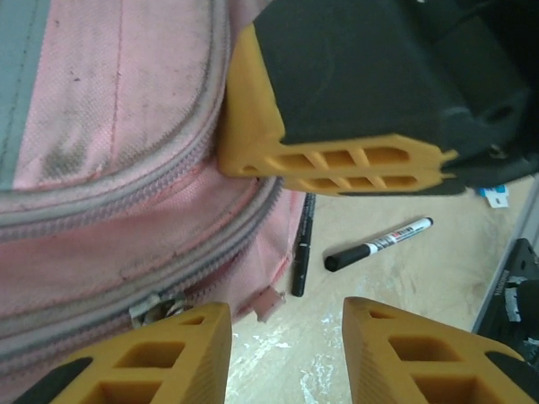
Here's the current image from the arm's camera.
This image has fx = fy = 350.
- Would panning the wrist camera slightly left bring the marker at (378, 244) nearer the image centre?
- no
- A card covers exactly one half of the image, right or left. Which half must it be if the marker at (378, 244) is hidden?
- right
